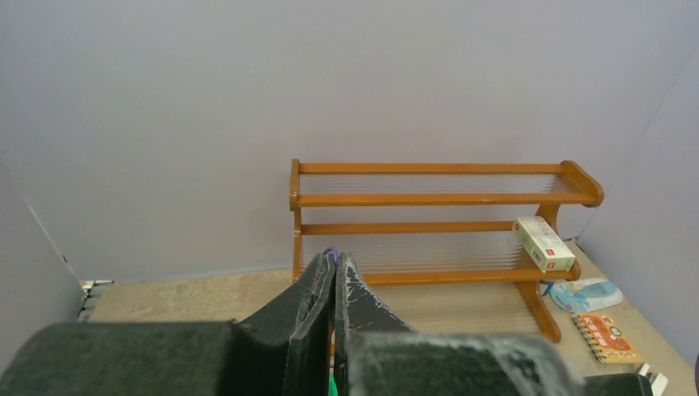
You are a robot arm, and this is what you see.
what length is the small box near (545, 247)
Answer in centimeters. 12 cm.
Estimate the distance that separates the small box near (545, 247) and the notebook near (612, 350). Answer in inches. 10 in.
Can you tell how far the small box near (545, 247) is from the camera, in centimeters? 61 cm.
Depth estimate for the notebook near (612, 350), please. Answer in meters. 0.66 m.
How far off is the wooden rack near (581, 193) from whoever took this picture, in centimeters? 57 cm.
